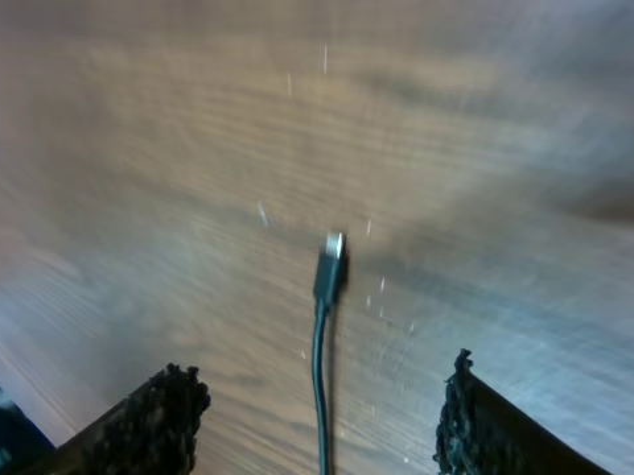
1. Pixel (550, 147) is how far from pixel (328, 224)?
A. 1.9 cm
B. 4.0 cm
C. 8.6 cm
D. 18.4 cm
C
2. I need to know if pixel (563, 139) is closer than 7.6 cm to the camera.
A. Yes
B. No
B
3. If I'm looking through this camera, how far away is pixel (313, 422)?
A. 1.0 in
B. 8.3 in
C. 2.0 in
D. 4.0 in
B
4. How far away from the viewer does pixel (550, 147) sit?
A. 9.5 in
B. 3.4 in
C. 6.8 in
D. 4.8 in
D
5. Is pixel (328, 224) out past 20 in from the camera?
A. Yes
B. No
B
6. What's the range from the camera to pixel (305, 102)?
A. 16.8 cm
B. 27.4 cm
A
